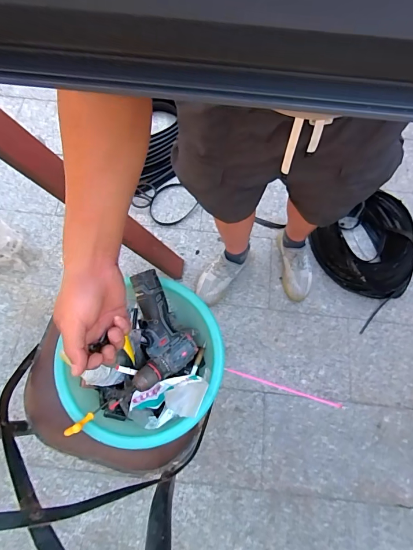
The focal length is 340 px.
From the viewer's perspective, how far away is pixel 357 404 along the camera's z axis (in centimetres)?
116.6

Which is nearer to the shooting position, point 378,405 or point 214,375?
point 214,375

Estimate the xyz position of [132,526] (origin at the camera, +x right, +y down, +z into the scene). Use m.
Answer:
(-0.227, 0.768, 1.033)

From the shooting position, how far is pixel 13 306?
1.25 meters

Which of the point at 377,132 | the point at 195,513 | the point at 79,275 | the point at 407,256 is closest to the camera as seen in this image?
the point at 79,275

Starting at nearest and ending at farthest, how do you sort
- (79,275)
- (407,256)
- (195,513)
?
(79,275), (195,513), (407,256)

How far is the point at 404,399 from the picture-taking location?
3.827 feet

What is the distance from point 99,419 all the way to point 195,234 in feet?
2.80

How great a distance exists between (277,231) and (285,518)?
98.2cm

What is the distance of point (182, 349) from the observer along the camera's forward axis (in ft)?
2.15

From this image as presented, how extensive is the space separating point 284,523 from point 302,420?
305 mm

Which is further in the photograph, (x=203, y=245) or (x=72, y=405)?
(x=203, y=245)

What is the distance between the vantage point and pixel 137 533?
3.348 feet

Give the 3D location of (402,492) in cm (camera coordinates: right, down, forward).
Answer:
(62.5, 69.4, 107.9)

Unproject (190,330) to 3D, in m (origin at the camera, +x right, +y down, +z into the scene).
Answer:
(-0.037, 0.123, 0.752)

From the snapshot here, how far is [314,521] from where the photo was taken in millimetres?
1047

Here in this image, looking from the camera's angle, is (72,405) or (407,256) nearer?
(72,405)

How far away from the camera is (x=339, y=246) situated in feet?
3.95

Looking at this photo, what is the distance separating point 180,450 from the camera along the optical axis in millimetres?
715

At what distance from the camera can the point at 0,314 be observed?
1.25m

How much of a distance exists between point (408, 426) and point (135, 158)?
123.5 centimetres

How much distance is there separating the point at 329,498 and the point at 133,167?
1.16 m

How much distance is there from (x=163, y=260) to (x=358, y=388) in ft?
2.70
